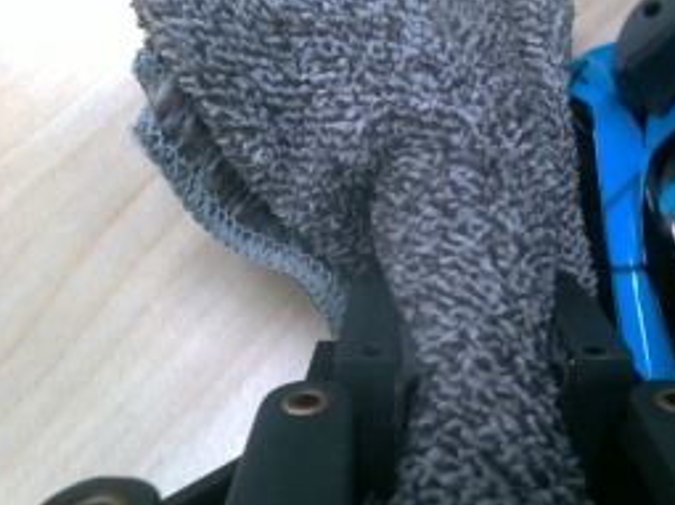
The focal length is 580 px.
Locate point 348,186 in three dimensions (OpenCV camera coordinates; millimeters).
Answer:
(2, -10, 88)

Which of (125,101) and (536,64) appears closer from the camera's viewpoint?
(536,64)

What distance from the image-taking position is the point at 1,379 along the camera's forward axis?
0.121 metres

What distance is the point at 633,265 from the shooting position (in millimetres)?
93

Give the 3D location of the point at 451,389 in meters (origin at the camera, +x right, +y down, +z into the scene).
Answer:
(0.014, 0.017, 0.067)

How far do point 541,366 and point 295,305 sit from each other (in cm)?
6.4

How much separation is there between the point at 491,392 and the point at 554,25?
68 millimetres

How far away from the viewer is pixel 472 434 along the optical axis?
0.064 m

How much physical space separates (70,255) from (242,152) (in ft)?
0.213

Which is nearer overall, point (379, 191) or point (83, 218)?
point (379, 191)

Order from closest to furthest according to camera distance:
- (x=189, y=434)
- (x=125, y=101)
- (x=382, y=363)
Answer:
(x=382, y=363) < (x=189, y=434) < (x=125, y=101)

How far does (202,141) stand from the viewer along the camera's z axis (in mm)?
90

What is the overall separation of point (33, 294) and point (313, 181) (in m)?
0.075

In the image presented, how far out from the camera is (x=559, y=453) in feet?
0.212

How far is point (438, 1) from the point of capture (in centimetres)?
9.2

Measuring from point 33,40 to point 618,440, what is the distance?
0.526 feet

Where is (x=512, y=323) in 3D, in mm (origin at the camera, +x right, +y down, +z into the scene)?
(22, 9, 71)

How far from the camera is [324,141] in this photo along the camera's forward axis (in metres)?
0.086

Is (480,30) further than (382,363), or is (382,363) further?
(480,30)

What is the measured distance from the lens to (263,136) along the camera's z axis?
3.38 inches

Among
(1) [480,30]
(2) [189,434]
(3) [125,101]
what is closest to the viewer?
(1) [480,30]

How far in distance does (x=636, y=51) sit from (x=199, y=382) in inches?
4.13

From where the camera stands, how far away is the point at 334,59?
87mm
